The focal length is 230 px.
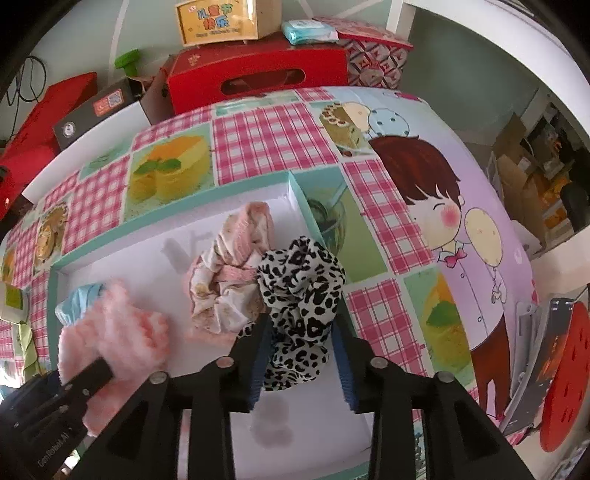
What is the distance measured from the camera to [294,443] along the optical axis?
0.126 meters

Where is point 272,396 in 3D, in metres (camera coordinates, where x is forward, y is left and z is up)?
(0.140, 0.019, -0.096)

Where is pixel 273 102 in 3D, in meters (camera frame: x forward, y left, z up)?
(0.252, 0.035, 0.215)

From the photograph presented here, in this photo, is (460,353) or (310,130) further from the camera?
(310,130)

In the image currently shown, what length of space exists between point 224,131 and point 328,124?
12.6 cm

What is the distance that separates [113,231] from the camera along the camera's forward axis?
0.517 ft

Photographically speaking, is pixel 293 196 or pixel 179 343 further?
pixel 293 196

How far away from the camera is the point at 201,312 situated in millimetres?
138

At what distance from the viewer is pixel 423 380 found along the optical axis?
67 millimetres

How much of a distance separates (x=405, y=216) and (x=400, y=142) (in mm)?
108

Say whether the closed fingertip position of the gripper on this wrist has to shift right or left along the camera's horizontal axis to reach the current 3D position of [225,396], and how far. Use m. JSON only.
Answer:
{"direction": "left", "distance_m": 0.026}

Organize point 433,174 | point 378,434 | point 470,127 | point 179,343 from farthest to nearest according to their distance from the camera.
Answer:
1. point 470,127
2. point 433,174
3. point 179,343
4. point 378,434

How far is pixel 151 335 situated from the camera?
13.0 cm

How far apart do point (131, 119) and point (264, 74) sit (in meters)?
0.245

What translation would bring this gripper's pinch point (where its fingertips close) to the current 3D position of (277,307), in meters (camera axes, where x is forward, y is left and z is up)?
(0.009, 0.015, 0.007)

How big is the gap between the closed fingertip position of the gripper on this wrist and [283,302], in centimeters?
1.7

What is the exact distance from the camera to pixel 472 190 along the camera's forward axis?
20.2 centimetres

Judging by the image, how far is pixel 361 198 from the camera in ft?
0.662

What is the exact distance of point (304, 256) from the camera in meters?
0.127

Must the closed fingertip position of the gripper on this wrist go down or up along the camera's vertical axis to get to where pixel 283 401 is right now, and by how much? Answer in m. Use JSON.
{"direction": "down", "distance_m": 0.064}

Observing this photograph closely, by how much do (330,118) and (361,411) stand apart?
0.291 m

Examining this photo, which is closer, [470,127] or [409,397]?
[409,397]

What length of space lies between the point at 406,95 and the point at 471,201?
0.237 meters

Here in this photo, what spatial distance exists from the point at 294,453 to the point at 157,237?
0.708 feet

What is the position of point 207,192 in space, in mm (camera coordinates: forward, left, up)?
(167, 74, 55)

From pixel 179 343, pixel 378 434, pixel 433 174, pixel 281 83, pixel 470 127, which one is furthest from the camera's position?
pixel 470 127

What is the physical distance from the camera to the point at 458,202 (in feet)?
0.644
